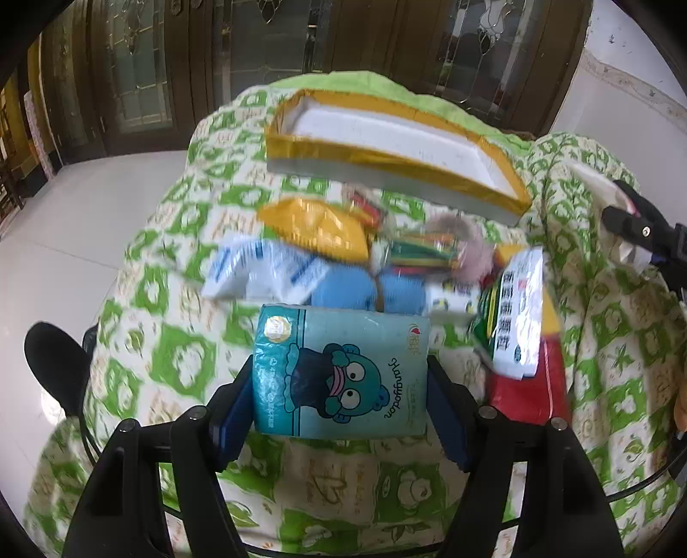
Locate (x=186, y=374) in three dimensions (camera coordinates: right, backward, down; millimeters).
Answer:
(-89, -127, 49)

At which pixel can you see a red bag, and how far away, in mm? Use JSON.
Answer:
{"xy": [533, 391], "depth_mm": 136}

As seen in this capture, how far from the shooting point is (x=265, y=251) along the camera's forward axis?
15.4 cm

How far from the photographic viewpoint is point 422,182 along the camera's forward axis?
23.1 centimetres

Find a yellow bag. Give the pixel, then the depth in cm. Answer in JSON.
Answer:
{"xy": [318, 228], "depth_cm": 14.4}

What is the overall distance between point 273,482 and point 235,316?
0.325 feet

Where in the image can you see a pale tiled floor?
[65,223]

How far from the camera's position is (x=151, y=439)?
58 mm

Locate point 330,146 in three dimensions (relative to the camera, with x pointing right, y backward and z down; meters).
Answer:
(-0.010, -0.203, -0.123)

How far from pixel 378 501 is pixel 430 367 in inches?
3.24

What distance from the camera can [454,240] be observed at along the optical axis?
5.49 inches

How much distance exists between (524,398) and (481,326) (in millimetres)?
61

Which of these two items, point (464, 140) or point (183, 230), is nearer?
point (183, 230)

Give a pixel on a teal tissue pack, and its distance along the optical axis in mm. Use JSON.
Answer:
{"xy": [339, 369], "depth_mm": 94}

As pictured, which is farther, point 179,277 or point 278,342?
point 179,277

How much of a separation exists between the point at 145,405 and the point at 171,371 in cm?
2.9

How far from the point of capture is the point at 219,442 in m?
0.062

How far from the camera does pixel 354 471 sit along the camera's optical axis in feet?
0.374

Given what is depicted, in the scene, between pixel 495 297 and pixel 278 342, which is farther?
pixel 495 297

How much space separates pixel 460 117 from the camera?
394mm

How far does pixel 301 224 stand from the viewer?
14.4 cm
